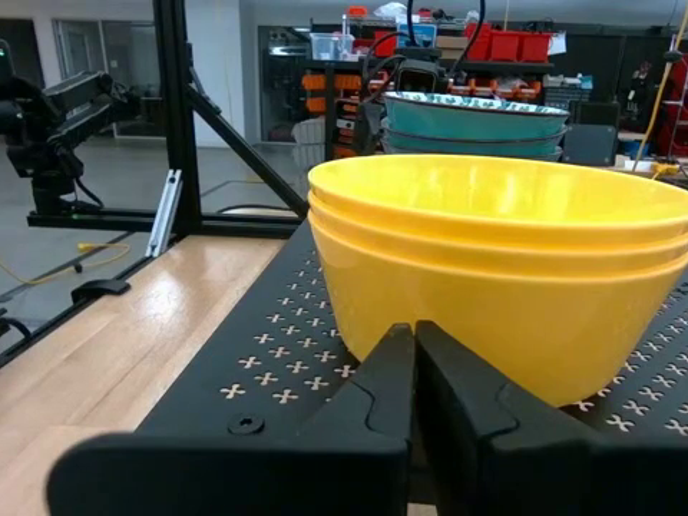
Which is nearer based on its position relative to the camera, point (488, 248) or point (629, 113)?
point (488, 248)

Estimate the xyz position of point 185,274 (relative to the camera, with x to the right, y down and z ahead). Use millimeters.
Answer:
(-206, 22, 610)

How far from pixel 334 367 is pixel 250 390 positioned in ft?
0.09

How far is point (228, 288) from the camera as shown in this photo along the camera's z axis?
0.57 metres

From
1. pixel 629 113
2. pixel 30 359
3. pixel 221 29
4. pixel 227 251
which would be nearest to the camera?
pixel 30 359

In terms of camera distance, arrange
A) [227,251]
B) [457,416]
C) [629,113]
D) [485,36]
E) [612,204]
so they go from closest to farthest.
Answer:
[457,416], [612,204], [227,251], [485,36], [629,113]

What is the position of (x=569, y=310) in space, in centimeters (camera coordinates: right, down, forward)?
(5.7, 1.3, 11.4)

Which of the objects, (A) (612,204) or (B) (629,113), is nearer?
(A) (612,204)

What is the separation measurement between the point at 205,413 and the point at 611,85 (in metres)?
4.47

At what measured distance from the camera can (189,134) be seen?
712 mm

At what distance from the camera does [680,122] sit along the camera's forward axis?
3.41 meters

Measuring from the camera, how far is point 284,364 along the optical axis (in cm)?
15.7

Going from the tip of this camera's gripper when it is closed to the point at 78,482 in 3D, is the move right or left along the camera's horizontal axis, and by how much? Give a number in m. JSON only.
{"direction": "left", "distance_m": 0.035}

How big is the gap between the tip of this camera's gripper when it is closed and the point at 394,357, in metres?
0.03

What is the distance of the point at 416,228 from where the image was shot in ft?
0.37

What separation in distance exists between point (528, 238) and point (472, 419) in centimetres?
5.8

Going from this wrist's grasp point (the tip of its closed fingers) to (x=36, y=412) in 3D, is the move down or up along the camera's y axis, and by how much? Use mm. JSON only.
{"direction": "down", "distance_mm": 97}

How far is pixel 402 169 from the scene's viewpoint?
0.665ft

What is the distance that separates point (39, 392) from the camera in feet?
1.23

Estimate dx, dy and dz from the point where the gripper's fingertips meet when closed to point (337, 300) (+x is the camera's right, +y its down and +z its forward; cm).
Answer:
(-1.7, -0.5, 3.7)

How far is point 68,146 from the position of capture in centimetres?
76.1

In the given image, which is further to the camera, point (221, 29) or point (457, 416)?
point (221, 29)

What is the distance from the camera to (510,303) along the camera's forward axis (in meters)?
0.11

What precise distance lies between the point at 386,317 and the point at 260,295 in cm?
8.9

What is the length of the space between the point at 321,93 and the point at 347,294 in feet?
8.76

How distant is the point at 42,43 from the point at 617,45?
5594 mm

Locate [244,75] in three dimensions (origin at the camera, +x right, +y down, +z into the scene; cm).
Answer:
(-108.2, -199.6, 506.7)
